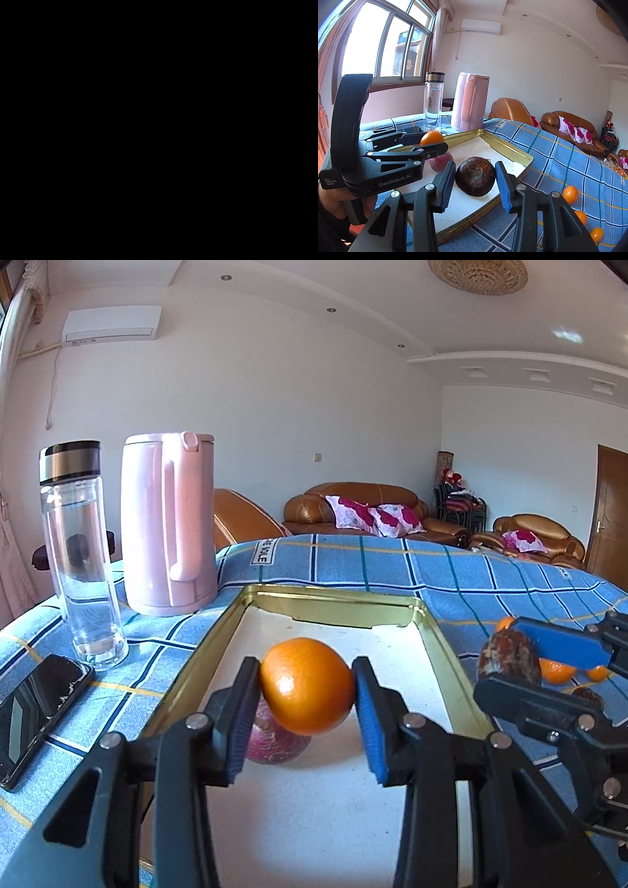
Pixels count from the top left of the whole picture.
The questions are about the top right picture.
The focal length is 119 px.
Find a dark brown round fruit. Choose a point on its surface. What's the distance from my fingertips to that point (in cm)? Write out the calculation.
Where the fingertips would meet: pixel (475, 166), depth: about 12.9 cm
Dark brown round fruit: pixel (475, 179), depth: about 10.5 cm
Forward = object depth - fingertip depth = 10.5 - 12.9 = -2.4 cm
Right of the fingertips: about 0.0 cm
Down from the fingertips: about 0.6 cm
Total distance = sqrt(forward^2 + right^2 + down^2) = sqrt((-2.4)^2 + 0.0^2 + 0.6^2) = 2.5 cm
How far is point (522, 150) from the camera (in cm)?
28.3
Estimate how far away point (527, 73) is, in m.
2.12
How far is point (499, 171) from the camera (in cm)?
10.2
